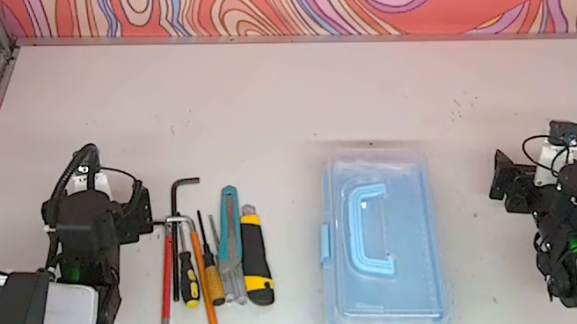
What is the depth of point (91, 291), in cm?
67.9
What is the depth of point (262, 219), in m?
0.986
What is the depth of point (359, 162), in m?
0.952
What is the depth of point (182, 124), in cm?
111.3
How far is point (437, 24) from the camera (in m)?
1.274
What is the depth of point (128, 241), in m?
0.880
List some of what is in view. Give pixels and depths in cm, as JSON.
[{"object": "clear tool box lid", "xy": [382, 255], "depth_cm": 81.5}, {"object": "orange handled hex key", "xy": [192, 231], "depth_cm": 97.1}, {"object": "teal utility knife", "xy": [230, 212], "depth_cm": 98.4}, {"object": "blue plastic tool box", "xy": [383, 264], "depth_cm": 81.1}, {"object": "red handled hex key", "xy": [167, 254], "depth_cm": 94.0}, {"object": "black yellow screwdriver", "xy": [189, 282], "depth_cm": 90.3}]
